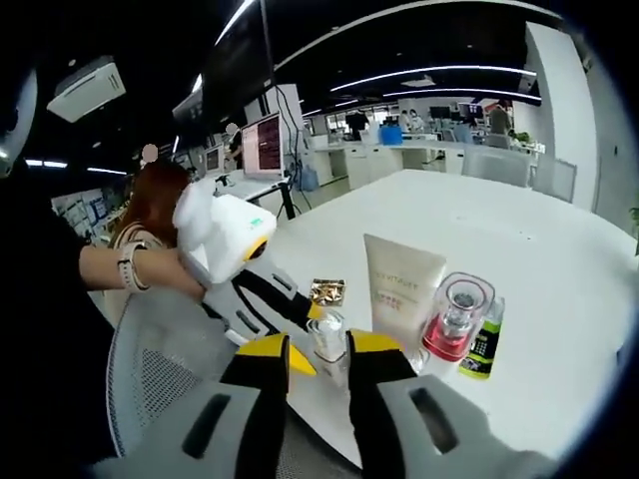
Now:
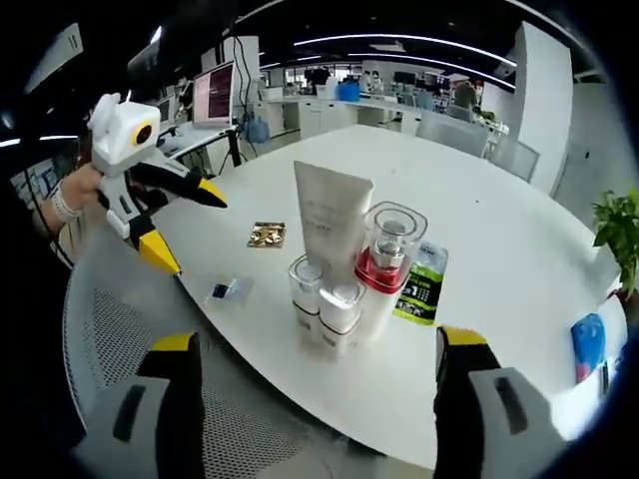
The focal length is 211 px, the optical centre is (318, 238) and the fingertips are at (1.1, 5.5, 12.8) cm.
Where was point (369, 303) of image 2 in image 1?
[433, 369]
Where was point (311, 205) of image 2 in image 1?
[381, 277]
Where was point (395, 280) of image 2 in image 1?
[460, 349]
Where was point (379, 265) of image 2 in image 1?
[446, 336]
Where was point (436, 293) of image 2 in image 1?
[494, 345]
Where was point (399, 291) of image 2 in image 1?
[462, 357]
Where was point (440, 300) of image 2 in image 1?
[496, 351]
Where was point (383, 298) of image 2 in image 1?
[447, 365]
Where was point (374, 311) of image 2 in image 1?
[437, 376]
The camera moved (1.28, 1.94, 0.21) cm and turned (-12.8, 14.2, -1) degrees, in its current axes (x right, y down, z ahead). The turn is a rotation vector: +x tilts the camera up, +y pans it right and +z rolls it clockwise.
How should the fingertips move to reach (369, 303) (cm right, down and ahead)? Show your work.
Match in image 1: (433, 369)
Lens distortion: too large to triangulate
Depth by eye ≈ 15.4 cm
Right of the camera ≈ 4.0 cm
Down from the camera ≈ 5.0 cm
From the fingertips = (right, down, depth) − fingertips = (4.0, 5.0, 15.4) − (1.1, 5.5, 12.8) = (2.9, -0.5, 2.6) cm
Between the fingers? no
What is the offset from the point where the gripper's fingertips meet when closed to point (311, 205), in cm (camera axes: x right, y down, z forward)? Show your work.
Match in image 1: (381, 277)
Lens distortion: too large to triangulate
Depth by eye ≈ 15.0 cm
Right of the camera = (x − centre x) × depth / focal length = (311 − 318) × 15.0 / 211 = -0.5 cm
Down from the camera = (y − centre y) × depth / focal length = (205 − 238) × 15.0 / 211 = -2.3 cm
From the fingertips = (right, down, depth) − fingertips = (-0.5, -2.3, 15.0) − (1.1, 5.5, 12.8) = (-1.6, -7.8, 2.2) cm
Between the fingers? no
